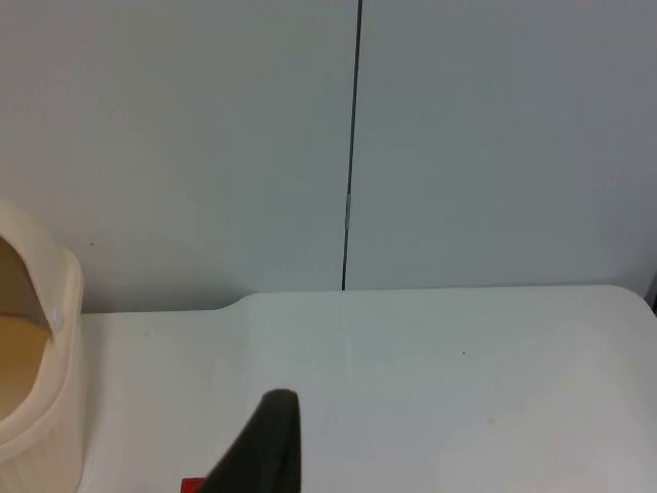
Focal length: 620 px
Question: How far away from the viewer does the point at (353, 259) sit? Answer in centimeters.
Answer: I'd say 71.9 cm.

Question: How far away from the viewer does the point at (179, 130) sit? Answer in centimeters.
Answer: I'd say 58.5 cm.

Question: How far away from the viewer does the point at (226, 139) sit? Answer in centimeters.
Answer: I'd say 59.5 cm.

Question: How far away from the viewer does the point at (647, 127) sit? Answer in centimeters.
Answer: I'd say 62.8 cm.

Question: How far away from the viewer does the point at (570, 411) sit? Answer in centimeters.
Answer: I'd say 63.2 cm.

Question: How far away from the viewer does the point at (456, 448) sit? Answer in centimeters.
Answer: I'd say 59.5 cm.

